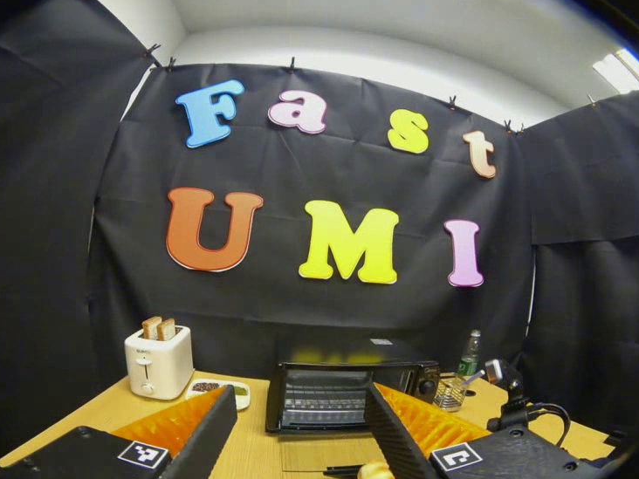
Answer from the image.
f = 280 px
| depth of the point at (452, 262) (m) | 0.90 |
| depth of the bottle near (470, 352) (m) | 0.64 |
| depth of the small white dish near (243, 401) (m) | 0.50 |
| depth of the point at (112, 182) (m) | 0.69 |
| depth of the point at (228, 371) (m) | 0.71 |
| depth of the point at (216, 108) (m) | 0.88 |
